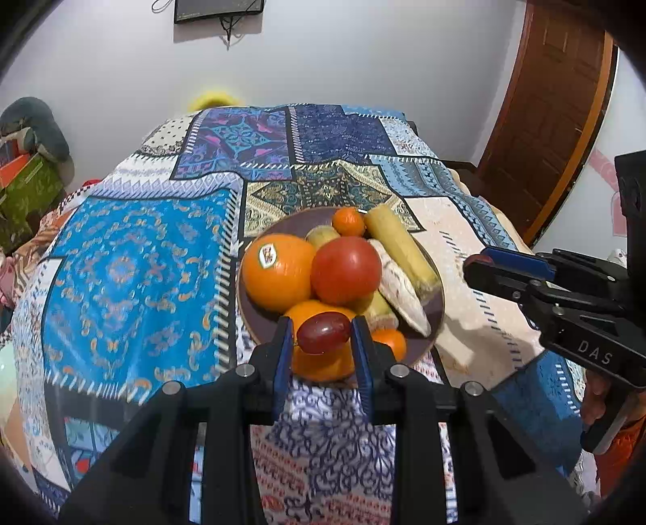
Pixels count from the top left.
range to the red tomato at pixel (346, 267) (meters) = 0.16
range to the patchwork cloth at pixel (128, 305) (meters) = 0.17
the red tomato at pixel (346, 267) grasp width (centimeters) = 5
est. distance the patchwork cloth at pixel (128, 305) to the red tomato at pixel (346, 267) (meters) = 0.20
